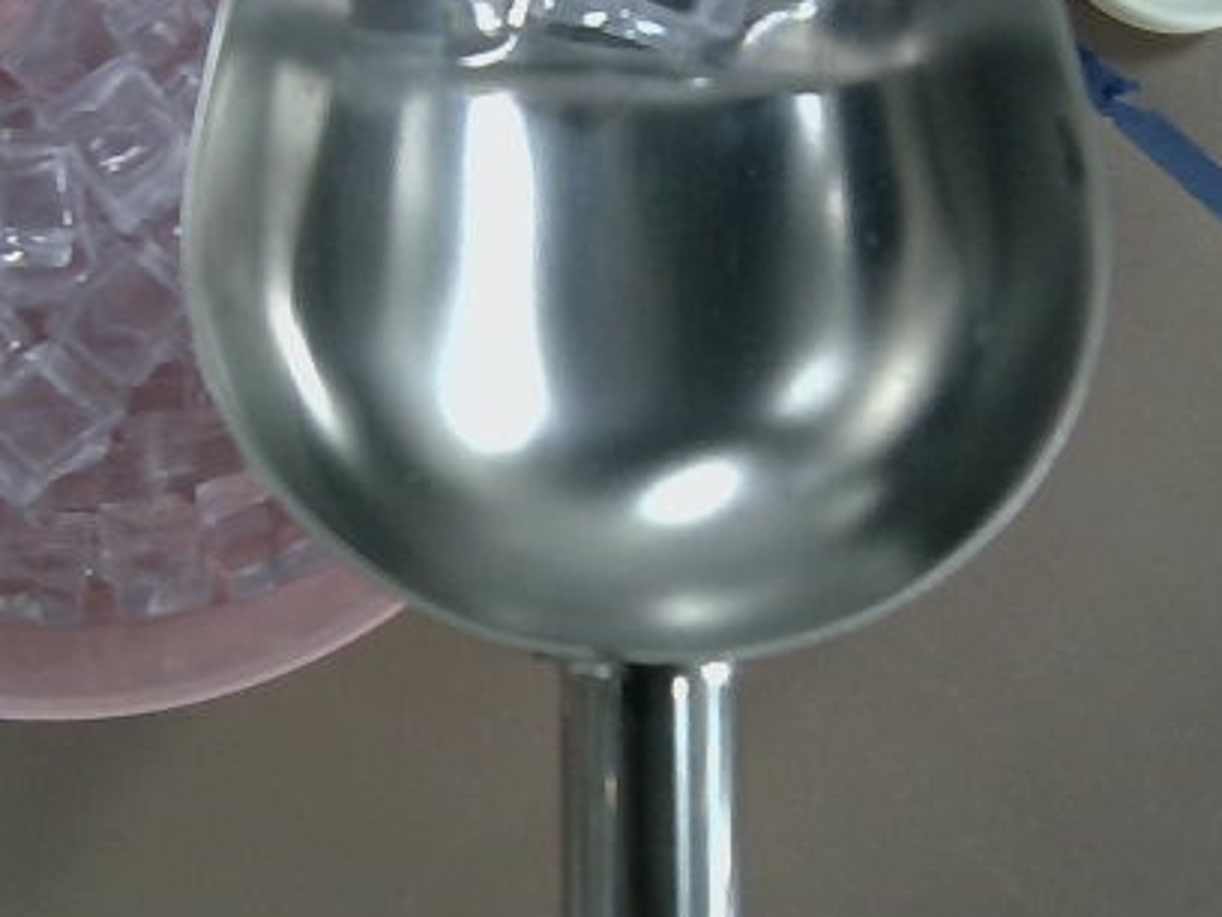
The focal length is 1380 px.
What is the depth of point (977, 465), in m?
0.132
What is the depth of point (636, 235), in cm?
13.6
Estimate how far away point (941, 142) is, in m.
0.138
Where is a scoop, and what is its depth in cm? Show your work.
Position in the image: (657, 367)
Edges: (244, 447), (1031, 483)
Span in the image = √((1031 − 244)² + (483 − 447)²) = 788 px
Real span ≈ 7.6 cm
Distance = focal length × real span / span in the image = 1380 × 7.6 / 788 = 13.3 cm
